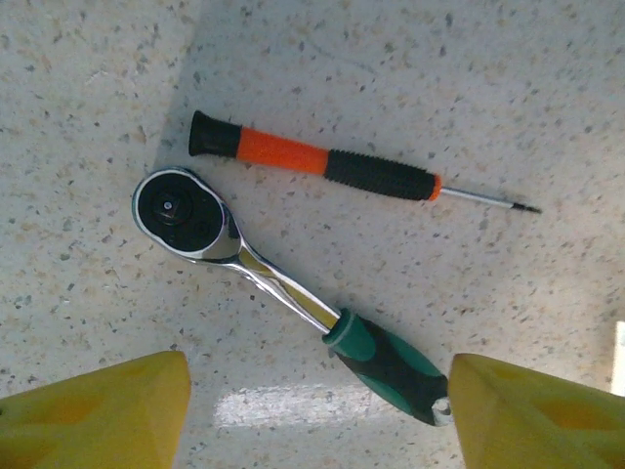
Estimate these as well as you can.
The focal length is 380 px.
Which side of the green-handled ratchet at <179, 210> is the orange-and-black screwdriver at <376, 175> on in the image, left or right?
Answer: right
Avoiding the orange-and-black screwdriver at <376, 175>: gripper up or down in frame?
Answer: down
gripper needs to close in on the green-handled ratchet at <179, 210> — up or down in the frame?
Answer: up
